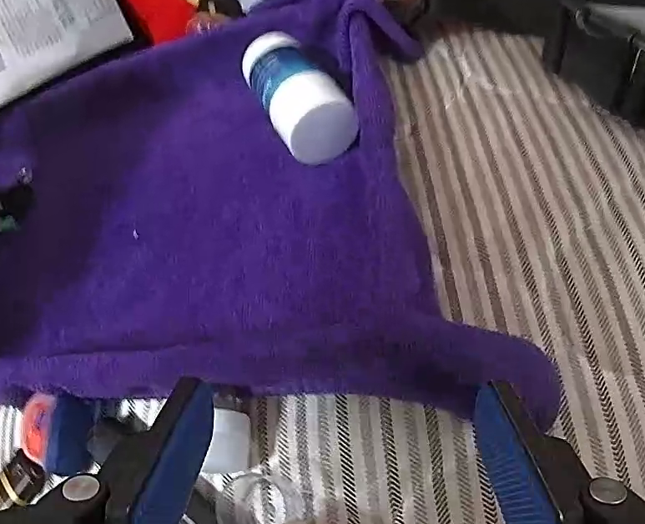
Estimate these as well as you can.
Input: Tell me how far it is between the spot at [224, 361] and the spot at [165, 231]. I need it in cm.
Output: Straight line: 10.6 cm.
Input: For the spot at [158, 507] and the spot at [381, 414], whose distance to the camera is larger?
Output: The spot at [381, 414], by depth.
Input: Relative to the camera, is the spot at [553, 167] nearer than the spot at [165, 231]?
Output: Yes.
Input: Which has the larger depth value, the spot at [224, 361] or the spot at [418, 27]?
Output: The spot at [418, 27] is the more distant one.
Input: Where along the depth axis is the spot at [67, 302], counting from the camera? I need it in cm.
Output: Its depth is about 24.6 cm.
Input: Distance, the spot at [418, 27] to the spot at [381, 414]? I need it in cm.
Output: My estimate is 22.2 cm.
